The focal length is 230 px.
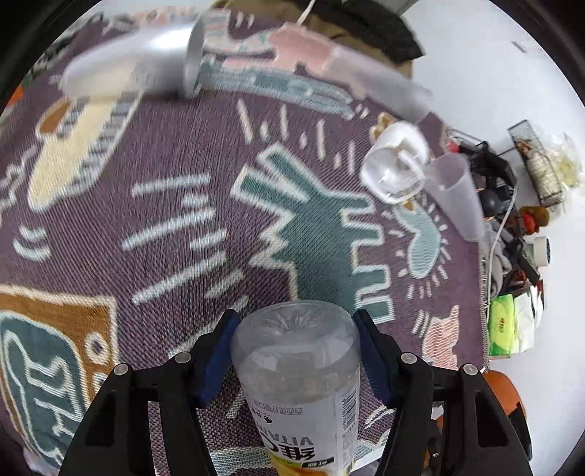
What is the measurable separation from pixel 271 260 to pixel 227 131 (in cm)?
12.4

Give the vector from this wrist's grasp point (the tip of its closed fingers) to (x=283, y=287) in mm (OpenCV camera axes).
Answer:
(-8, -10, 39)

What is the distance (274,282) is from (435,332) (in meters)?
0.224

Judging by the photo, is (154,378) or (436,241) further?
(436,241)

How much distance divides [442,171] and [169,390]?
1.247 feet

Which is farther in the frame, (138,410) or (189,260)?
(189,260)

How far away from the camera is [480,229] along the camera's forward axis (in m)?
0.292

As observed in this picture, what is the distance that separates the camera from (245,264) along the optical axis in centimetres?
16.1

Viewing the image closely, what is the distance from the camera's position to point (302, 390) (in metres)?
0.075

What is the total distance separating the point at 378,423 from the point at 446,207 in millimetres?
317

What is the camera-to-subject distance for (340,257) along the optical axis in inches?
7.80

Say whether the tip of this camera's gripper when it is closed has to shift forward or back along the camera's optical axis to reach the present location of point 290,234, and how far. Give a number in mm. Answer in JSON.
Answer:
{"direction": "forward", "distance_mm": 51}

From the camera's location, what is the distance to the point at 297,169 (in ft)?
0.653

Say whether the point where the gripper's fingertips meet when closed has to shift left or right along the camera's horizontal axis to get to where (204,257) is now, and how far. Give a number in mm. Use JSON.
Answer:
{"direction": "left", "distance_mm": 63}

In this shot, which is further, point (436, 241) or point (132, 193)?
point (436, 241)

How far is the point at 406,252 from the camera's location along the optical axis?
242 millimetres

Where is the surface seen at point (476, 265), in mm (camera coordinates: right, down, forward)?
(348, 21, 327)

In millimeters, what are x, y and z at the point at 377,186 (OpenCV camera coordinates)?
(94, -77, 237)

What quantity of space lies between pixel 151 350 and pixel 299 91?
310 mm

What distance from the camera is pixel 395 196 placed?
0.235m

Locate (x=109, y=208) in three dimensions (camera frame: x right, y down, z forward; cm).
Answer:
(-13.7, -3.4, 12.3)

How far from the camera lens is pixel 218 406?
12.9 centimetres

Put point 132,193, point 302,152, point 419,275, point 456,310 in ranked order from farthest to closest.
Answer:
point 456,310, point 419,275, point 302,152, point 132,193

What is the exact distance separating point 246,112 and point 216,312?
18.7 cm

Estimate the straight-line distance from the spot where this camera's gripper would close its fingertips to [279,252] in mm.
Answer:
58

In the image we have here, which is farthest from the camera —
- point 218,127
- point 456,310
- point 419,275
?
point 456,310

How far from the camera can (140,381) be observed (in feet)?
0.199
